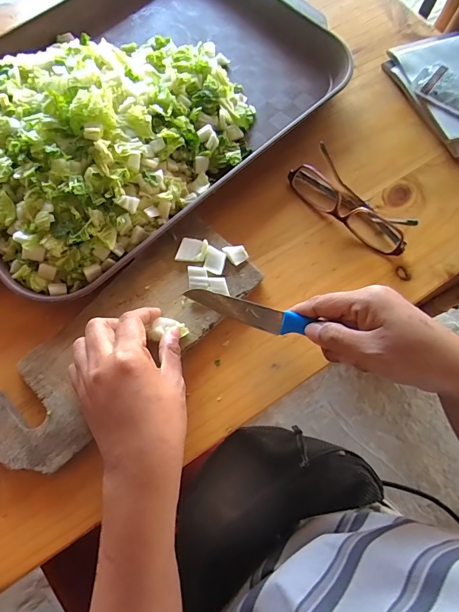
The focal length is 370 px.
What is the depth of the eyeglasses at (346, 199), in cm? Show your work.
Edge pixels: (300, 165), (404, 250)
Actual size ~ 13.4 cm
Size in pixels = sqrt((404 - 300)**2 + (250 - 165)**2) = 134 px
Depth = focal length * actual size / size in pixels = 370 * 13.4 / 134 = 37.0 cm
